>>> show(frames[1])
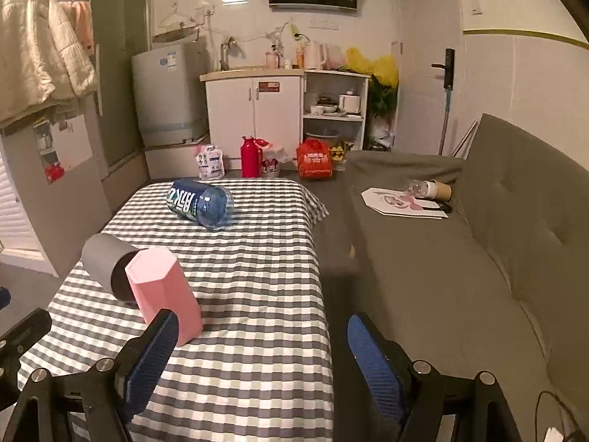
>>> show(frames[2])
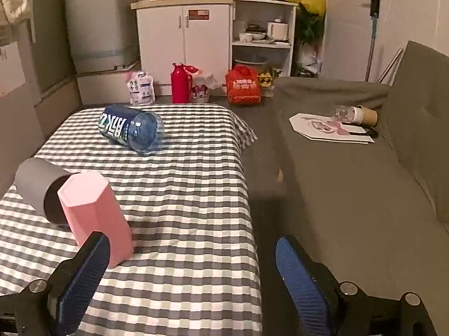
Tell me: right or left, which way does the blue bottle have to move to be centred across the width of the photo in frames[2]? right
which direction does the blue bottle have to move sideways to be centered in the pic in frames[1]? right
